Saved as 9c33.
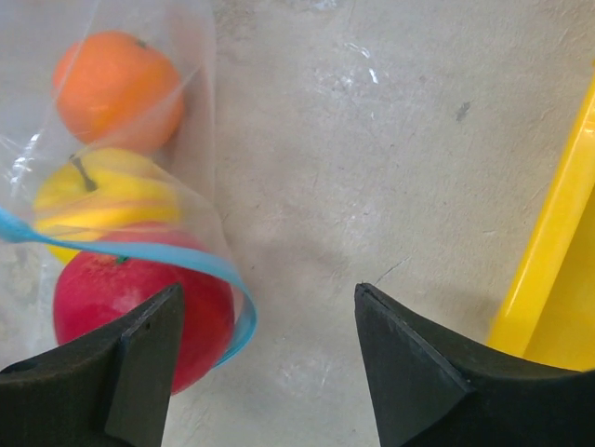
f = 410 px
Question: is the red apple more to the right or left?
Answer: left

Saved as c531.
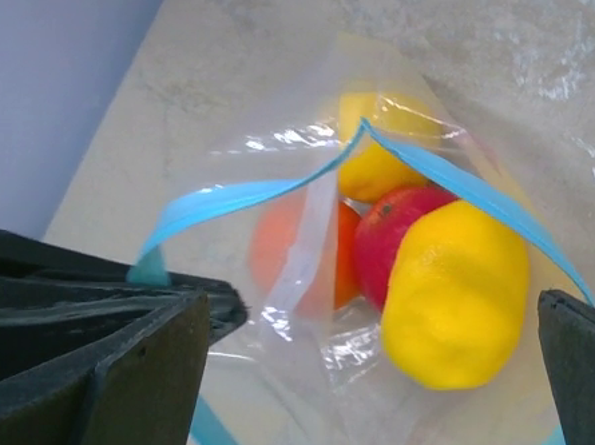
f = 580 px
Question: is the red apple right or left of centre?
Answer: right

